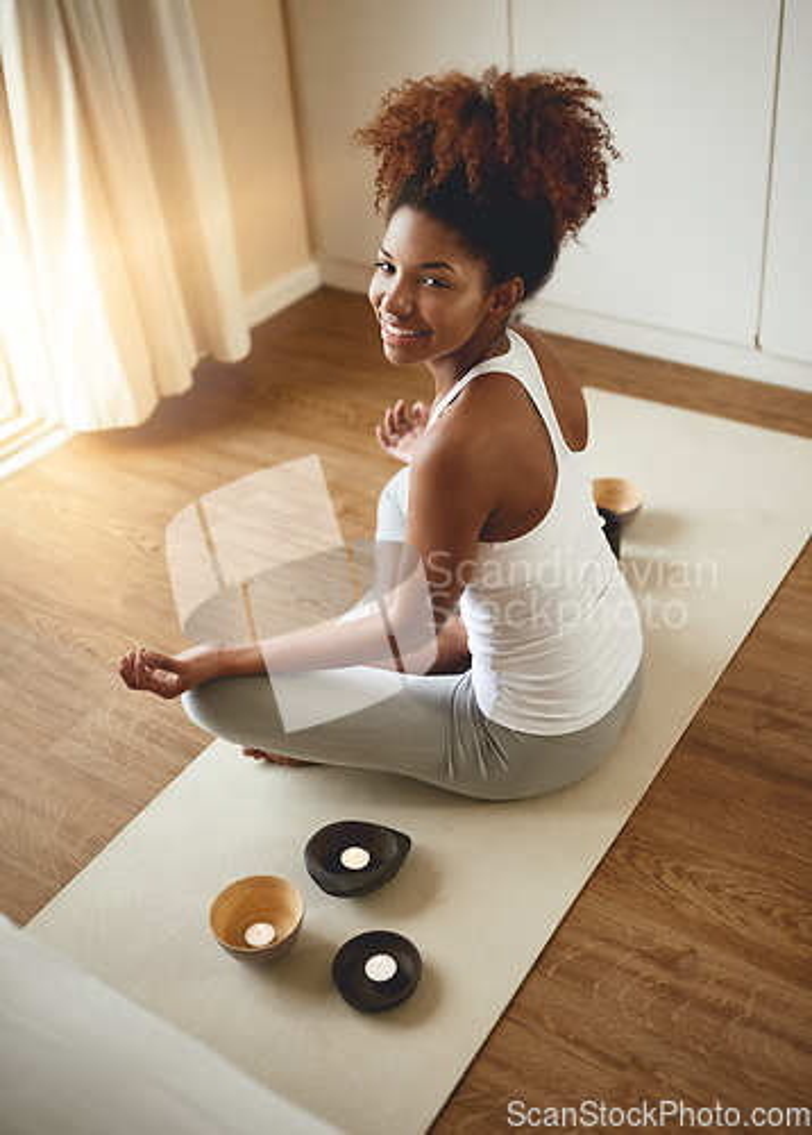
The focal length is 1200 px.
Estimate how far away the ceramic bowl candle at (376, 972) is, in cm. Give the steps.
Edge pixels: (331, 971), (422, 971)
Physical size ~ 12.2 cm
Size in pixels = 422 - 331 = 91 px
Distance = focal length * physical size / size in pixels = 1200 * 12.2 / 91 = 160.9 cm
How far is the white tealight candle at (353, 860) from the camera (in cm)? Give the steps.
Edge pixels: (339, 858), (370, 858)
Physical size ~ 4.5 cm
Size in pixels = 370 - 339 = 31 px
Distance = focal length * physical size / size in pixels = 1200 * 4.5 / 31 = 174.2 cm
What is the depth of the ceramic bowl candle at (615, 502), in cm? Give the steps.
Edge pixels: (622, 477), (623, 526)
Physical size ~ 9.7 cm
Size in pixels = sqrt((623 - 622)**2 + (526 - 477)**2) = 49 px
Distance = focal length * physical size / size in pixels = 1200 * 9.7 / 49 = 237.6 cm
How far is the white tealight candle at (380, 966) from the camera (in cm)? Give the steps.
Edge pixels: (363, 968), (397, 968)
Physical size ~ 4.5 cm
Size in pixels = 397 - 363 = 34 px
Distance = focal length * physical size / size in pixels = 1200 * 4.5 / 34 = 158.8 cm
